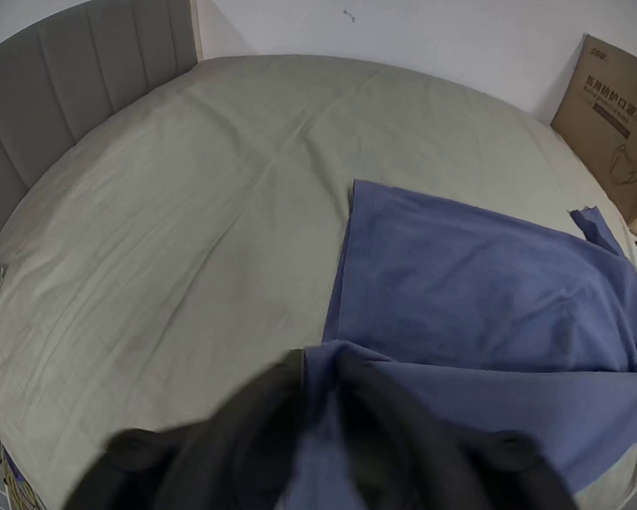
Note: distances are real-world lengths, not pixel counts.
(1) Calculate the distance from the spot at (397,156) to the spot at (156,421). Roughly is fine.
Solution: Close to 15 inches.
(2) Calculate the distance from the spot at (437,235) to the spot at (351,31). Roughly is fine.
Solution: Close to 33 inches.
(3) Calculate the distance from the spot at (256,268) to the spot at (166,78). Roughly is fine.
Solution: Close to 33 inches.
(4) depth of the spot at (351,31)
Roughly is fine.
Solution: Approximately 24 inches.
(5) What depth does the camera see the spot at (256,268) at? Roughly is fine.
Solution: The depth is 8 inches.
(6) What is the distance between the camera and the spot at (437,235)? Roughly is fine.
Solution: I'd say 9 inches.
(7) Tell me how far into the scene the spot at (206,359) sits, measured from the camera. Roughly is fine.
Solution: That's 6 inches.
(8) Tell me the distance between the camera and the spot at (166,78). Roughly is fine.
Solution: It's roughly 23 inches from the lens.
